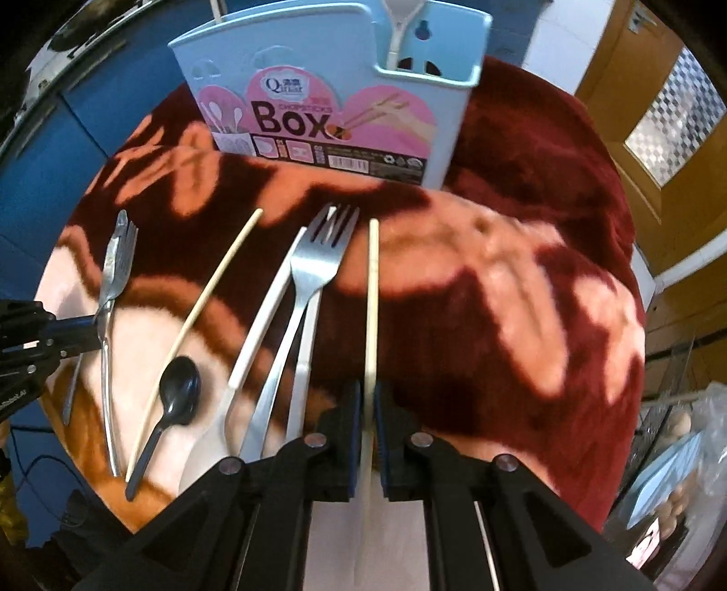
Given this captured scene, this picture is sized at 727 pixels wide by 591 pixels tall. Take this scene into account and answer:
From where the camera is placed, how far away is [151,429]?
0.12 meters

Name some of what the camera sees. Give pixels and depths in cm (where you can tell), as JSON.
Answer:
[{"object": "black spoon", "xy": [175, 399], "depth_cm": 11.0}, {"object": "blue utensil box", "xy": [336, 77], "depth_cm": 9.9}, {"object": "steel fork", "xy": [313, 268], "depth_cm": 13.1}, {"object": "white utensil", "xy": [400, 22]}, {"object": "pale wooden chopstick", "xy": [372, 290], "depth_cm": 13.3}]

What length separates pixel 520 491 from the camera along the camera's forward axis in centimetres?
5.5

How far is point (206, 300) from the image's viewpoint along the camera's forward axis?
134 mm

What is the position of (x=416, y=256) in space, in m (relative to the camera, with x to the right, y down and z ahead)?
(0.027, -0.031, 0.140)

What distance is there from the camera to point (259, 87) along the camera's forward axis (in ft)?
0.36

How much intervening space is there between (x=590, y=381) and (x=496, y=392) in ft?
0.22

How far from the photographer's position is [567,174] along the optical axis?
0.16 metres

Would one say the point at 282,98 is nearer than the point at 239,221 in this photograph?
Yes

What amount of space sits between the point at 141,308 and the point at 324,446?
15.2 centimetres

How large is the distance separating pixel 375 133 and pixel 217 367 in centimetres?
15.0

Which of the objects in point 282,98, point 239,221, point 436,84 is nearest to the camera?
point 436,84

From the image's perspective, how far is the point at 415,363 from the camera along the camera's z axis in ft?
0.41

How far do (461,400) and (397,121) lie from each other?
14.2 cm

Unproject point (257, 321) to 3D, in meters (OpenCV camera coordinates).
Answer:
(-0.050, 0.003, 0.124)

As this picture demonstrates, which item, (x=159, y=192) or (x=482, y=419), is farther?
(x=159, y=192)

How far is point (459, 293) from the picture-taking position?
0.13 m

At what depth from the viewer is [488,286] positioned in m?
0.14
